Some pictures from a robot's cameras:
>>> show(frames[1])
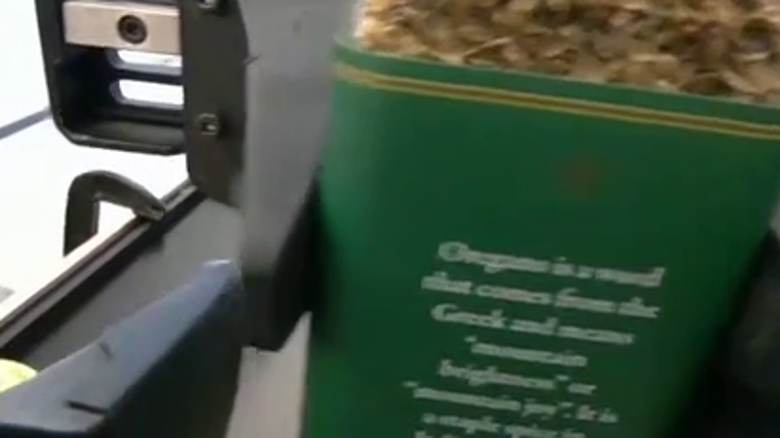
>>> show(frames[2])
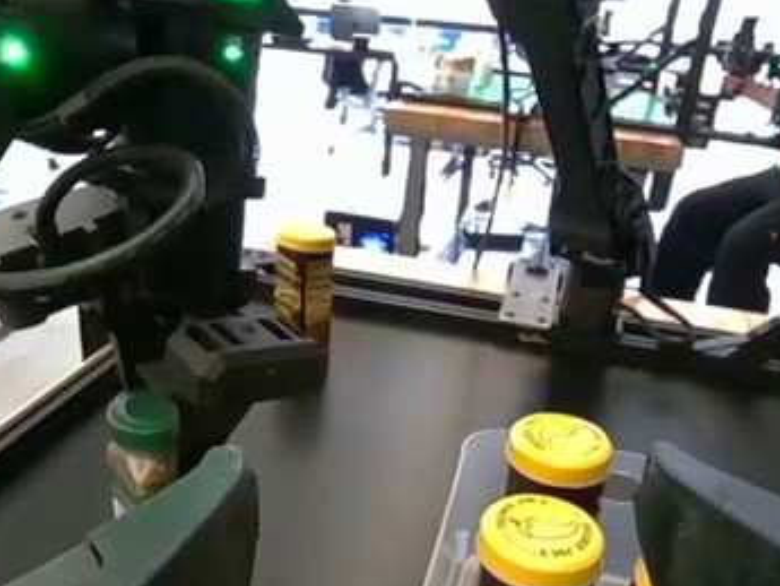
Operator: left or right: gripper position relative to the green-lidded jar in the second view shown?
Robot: right
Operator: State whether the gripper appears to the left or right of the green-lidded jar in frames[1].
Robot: left
